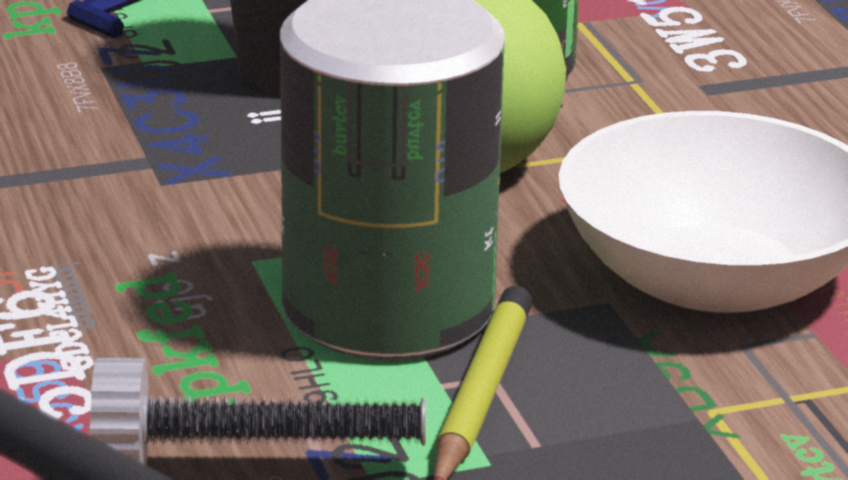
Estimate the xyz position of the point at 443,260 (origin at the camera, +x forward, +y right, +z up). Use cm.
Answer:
(86.5, 0.6, -0.7)

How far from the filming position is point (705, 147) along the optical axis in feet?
3.181

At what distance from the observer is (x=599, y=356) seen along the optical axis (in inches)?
34.96

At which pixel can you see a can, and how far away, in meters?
[390, 173], 0.844 meters

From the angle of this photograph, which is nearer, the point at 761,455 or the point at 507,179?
the point at 761,455

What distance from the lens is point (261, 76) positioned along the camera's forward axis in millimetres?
1055

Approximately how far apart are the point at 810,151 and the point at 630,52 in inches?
6.41

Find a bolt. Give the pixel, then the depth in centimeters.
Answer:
(145, 420), 80.5 centimeters

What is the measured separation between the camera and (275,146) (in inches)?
40.17

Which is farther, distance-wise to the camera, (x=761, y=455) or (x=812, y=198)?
(x=812, y=198)

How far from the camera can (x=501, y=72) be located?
0.858m

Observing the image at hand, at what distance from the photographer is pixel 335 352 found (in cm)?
88.7

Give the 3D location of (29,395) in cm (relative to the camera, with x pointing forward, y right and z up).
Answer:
(85.9, -13.0, -5.1)

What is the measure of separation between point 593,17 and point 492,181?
27.9cm

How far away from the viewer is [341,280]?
2.845 feet

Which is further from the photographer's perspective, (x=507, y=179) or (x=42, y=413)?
(x=507, y=179)

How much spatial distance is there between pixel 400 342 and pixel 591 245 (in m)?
0.080

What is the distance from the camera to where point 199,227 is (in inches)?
37.87

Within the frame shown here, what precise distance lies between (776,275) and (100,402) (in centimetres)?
23.4
